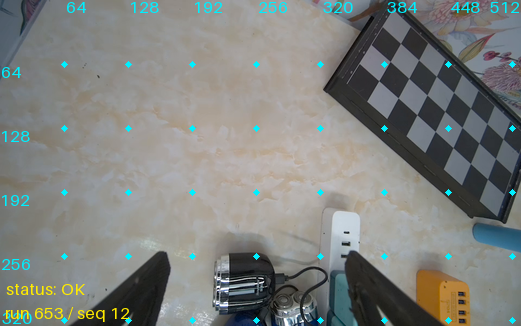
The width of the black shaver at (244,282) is three inches.
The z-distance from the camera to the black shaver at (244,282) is eight inches.
